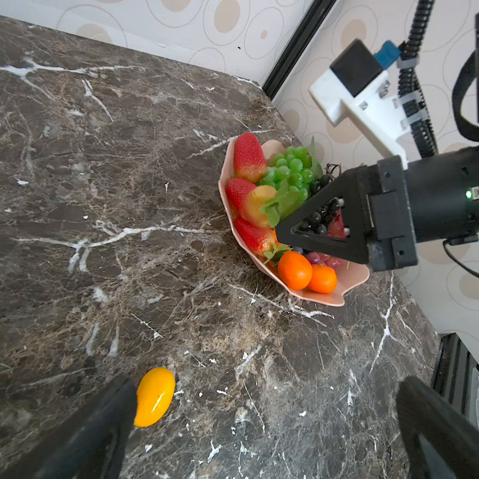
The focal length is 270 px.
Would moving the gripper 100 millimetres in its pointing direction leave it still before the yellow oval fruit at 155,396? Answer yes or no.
No.
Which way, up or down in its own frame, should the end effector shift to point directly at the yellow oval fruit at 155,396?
down
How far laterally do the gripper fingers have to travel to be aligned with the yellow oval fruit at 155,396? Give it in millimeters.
left 82
